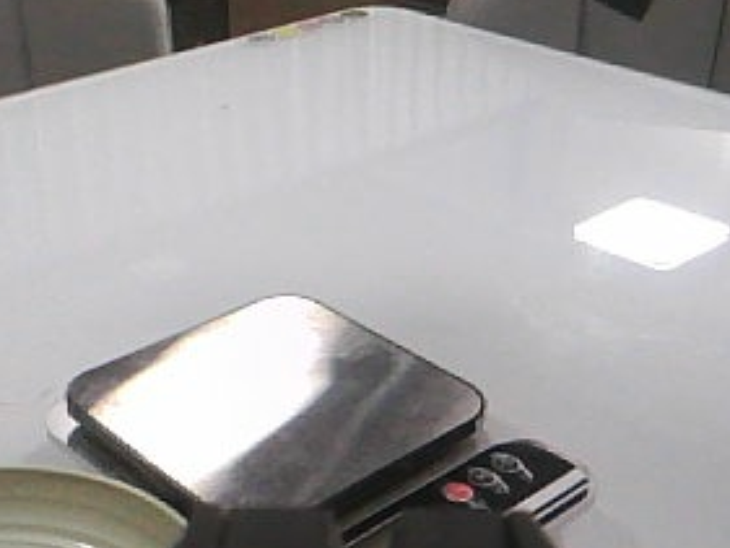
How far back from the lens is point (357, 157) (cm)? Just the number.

87.9

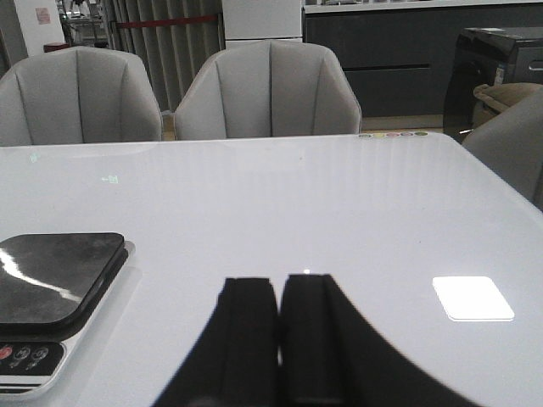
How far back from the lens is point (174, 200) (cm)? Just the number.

61.6

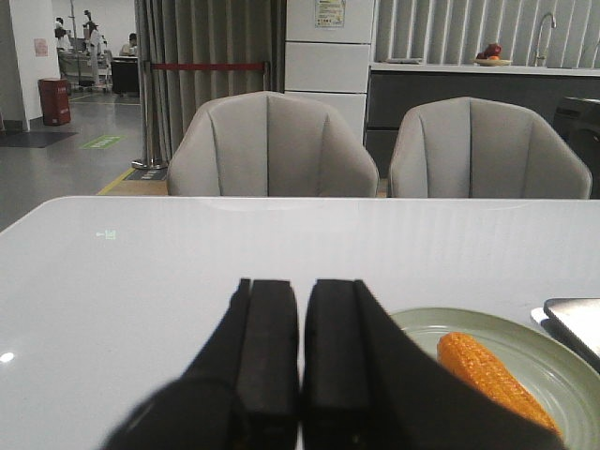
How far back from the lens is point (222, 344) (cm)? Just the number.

8.6

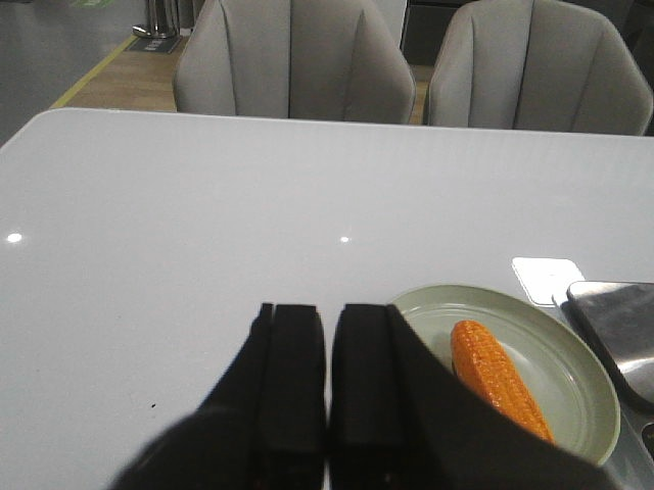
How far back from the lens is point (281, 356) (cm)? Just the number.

9.2

